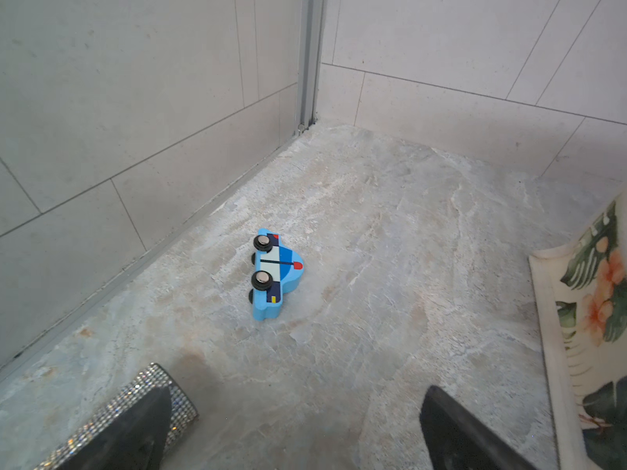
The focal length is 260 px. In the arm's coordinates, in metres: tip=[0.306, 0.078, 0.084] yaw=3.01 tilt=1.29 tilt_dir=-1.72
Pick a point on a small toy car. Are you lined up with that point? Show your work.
Small toy car: at (279, 266)
Going straight down, the gripper lands at: (288, 448)
Offset right in the picture ≈ -0.011 m
Offset up in the picture ≈ 0.109 m
Picture right, in the arm's axes = (cos(yaw), sin(yaw)) = (cos(3.01), sin(3.01)) = (-0.991, 0.131)
Picture up, in the arm's axes = (-sin(yaw), cos(yaw)) = (-0.131, -0.991)
Move = offset right × picture right + offset up × picture up = -0.011 × (-0.991, 0.131) + 0.109 × (-0.131, -0.991) = (-0.003, -0.109) m
Goal = tip + move = (0.306, 0.078) + (-0.003, -0.109) = (0.303, -0.031) m
Distance to move = √((-0.003)² + (-0.109)²) = 0.109 m
Lined up (within 0.02 m)? 0.109 ≥ 0.02, so no
